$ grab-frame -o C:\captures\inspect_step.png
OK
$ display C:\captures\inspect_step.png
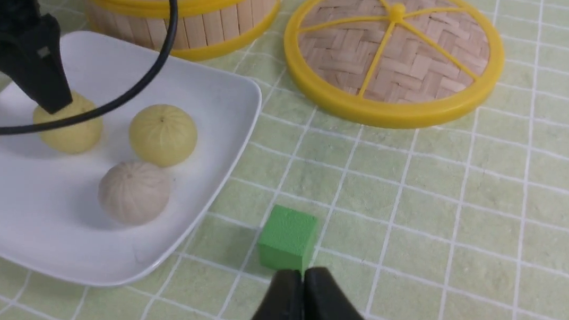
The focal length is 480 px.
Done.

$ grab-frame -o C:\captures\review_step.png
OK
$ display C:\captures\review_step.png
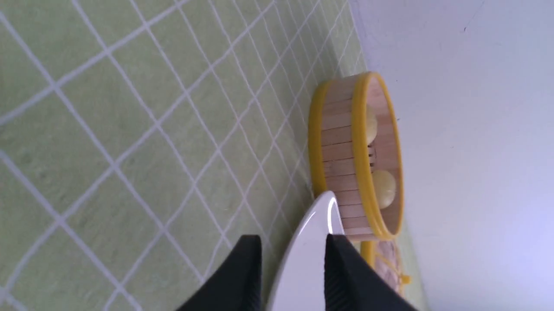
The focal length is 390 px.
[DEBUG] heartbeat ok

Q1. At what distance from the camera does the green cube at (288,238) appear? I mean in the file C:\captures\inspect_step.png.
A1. I'd say 0.336 metres.

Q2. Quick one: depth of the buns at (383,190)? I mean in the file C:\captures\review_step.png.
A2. Somewhere near 0.485 metres.

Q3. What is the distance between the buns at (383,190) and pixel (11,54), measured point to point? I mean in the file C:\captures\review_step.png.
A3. 0.413 metres or so.

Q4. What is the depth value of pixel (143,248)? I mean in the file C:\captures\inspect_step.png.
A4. 0.364 metres, roughly.

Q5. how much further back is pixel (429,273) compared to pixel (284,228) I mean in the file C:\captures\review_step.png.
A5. About 0.709 metres.

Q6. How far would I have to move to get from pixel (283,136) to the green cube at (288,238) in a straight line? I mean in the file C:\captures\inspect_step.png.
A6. That's roughly 0.133 metres.

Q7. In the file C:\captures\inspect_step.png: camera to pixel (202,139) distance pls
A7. It's about 0.437 metres away.

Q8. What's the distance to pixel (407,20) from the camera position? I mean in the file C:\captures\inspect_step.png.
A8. It's 0.497 metres away.

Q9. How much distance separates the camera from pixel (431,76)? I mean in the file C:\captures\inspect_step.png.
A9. Estimated at 0.463 metres.

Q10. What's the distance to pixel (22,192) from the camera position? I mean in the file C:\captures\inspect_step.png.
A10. About 0.399 metres from the camera.

